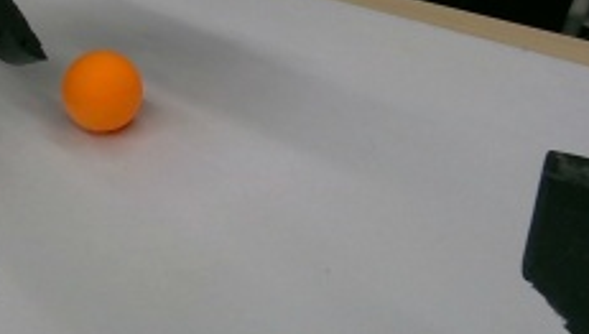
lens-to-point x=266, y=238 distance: 224 millimeters
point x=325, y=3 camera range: 426 millimeters
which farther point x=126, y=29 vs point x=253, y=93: point x=126, y=29
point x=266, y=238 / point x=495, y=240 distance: 90 millimeters
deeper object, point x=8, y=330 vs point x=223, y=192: point x=223, y=192
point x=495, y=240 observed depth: 237 millimeters
